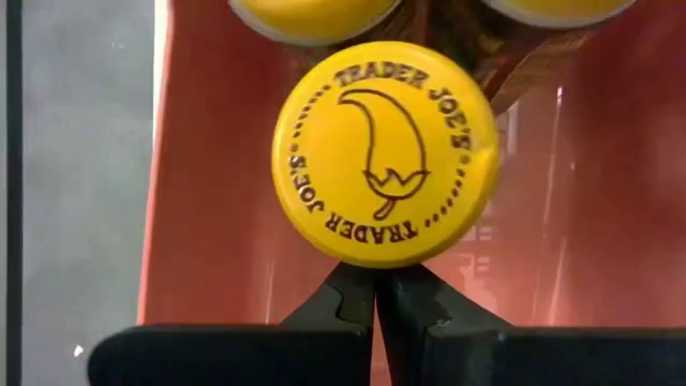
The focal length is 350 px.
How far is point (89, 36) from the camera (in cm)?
128.7
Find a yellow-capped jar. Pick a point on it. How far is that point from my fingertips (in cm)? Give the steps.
Where the fingertips would meet: pixel (377, 256), depth ≈ 11.0 cm
Yellow-capped jar: pixel (384, 150), depth ≈ 6.8 cm
Forward = object depth - fingertip depth = 6.8 - 11.0 = -4.2 cm
Right of the fingertips ≈ -0.2 cm
Down from the fingertips ≈ -2.8 cm
Total distance = √(forward² + right² + down²) = √((-4.2)² + (-0.2)² + (-2.8)²) = 5.1 cm
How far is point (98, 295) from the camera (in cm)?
127.8
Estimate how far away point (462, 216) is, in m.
0.068
